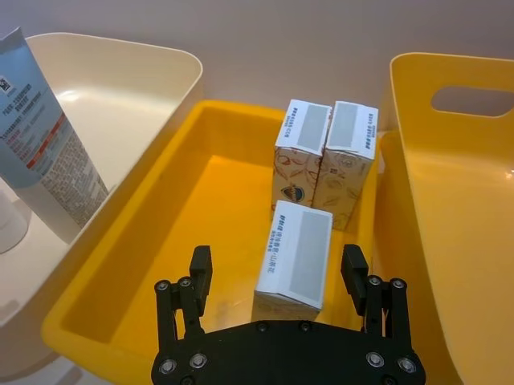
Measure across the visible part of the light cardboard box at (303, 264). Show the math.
Physical size ≈ 3.4 cm
Edges: (264, 259), (326, 267)
Size in pixels = √((326 − 264)² + (267 − 259)²) = 63 px
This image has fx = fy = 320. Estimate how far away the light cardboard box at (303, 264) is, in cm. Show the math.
Distance = focal length × physical size ÷ size in pixels = 320 × 3.4 ÷ 63 = 17.3 cm
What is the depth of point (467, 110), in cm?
33.2
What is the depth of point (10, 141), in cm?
17.2
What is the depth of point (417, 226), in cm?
17.1
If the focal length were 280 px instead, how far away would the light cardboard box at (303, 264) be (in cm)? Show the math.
Distance = focal length × physical size ÷ size in pixels = 280 × 3.4 ÷ 63 = 15.1 cm
